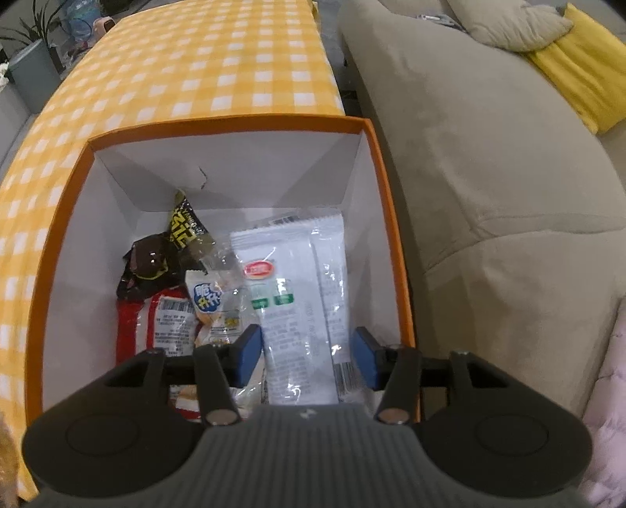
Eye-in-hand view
is the camera less than 76 centimeters away from the beige sofa at column 488, row 176
yes

How far from the red packet at column 156, row 320 is the beige sofa at column 488, row 176?
46.0 centimeters

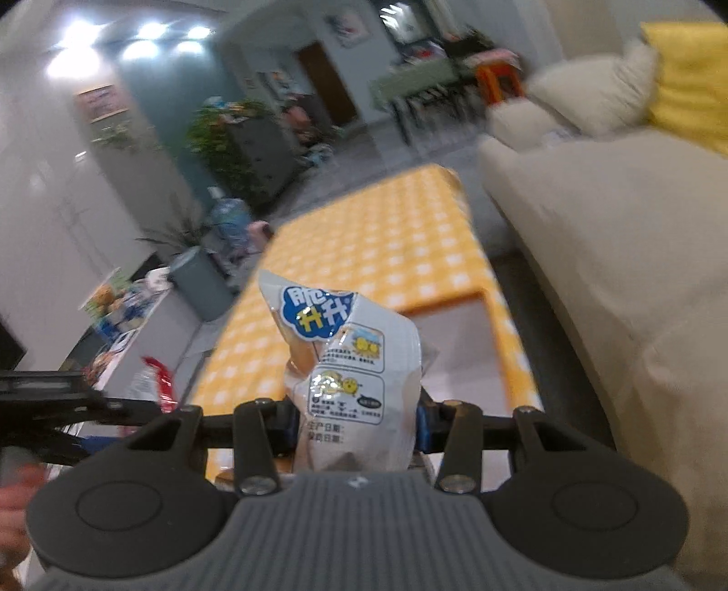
is the camera less than 70 centimeters away from the beige sofa at column 614, row 255
yes

How far from the blue logo at column 317, row 312 is the beige sofa at column 614, row 255?
53.9 centimeters

